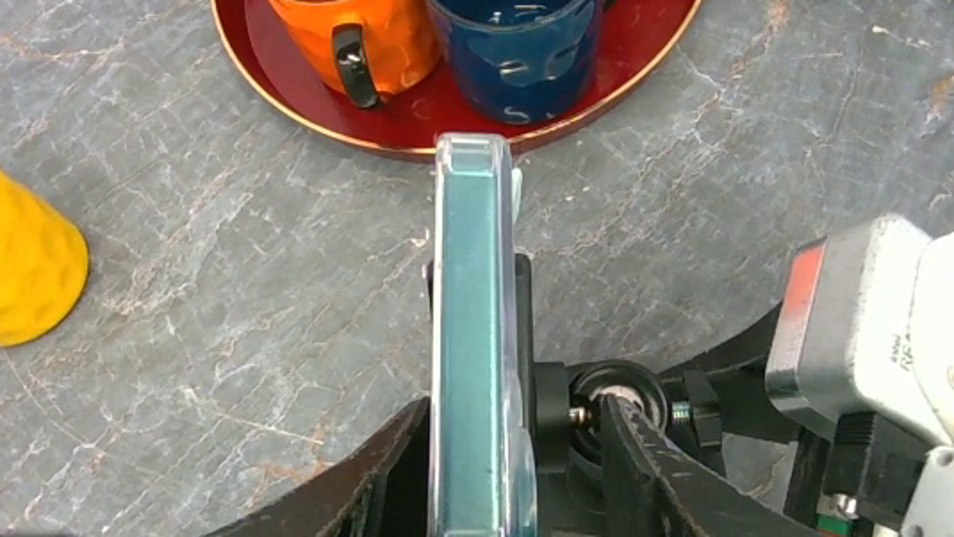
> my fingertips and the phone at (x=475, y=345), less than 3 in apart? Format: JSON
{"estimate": true}
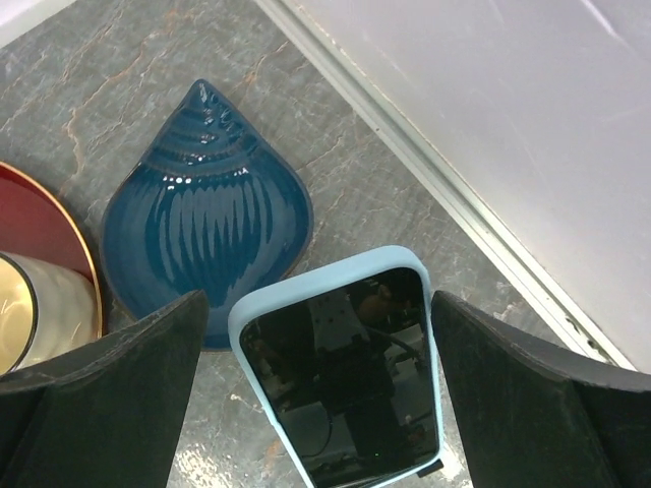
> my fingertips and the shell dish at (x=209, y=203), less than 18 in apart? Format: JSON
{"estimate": true}
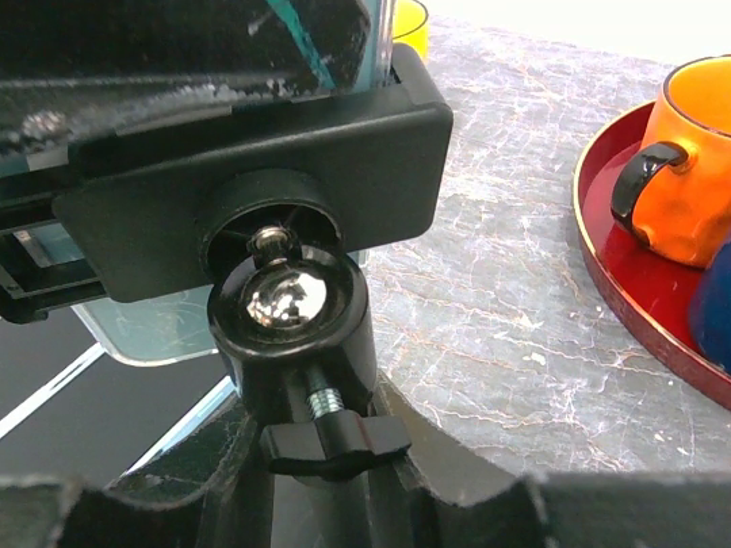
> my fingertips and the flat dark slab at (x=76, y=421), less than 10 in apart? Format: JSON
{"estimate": true}
